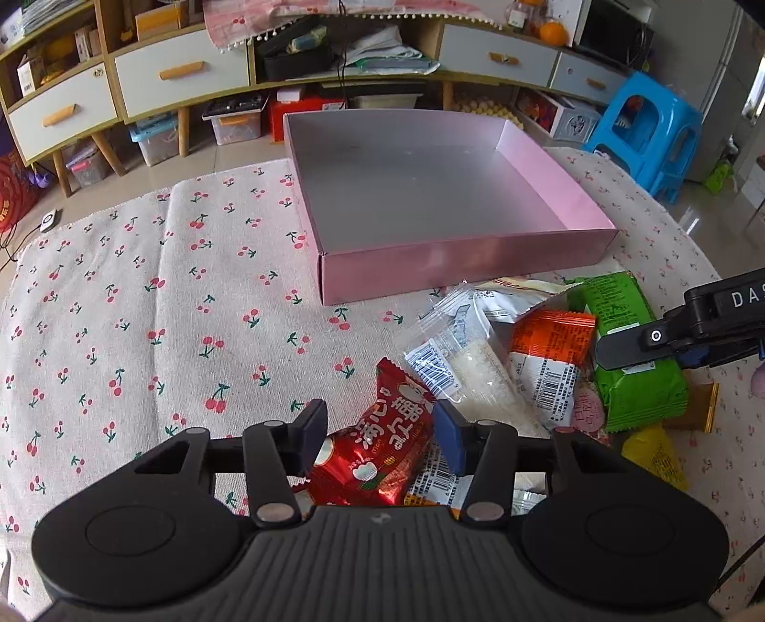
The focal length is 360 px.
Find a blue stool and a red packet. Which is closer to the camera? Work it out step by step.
Blue stool: pixel (654, 145), depth ≈ 85.0 cm
Red packet: pixel (367, 463), depth ≈ 14.6 cm
Depths: 14.6 < 85.0
Answer: red packet
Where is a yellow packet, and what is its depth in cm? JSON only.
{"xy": [649, 448], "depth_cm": 14.8}
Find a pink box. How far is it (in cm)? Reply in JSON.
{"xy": [410, 199], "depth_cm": 29.1}
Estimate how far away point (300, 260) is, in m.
0.24
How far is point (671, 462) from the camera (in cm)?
14.5
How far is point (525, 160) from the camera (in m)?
0.33
